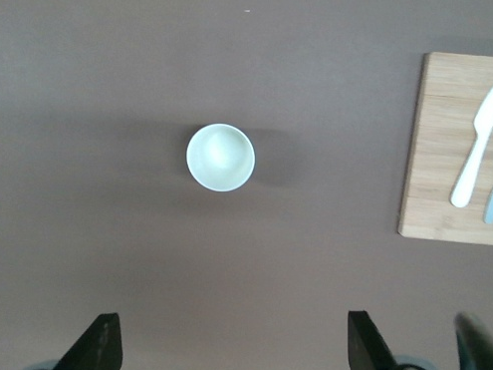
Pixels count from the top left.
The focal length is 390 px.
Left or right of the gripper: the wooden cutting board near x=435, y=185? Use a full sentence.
The lateral correction needed for the wooden cutting board near x=435, y=185 is to the right.
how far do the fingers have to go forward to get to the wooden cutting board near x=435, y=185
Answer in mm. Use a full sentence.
The axial distance from the jaws to the wooden cutting board near x=435, y=185 is 329 mm.
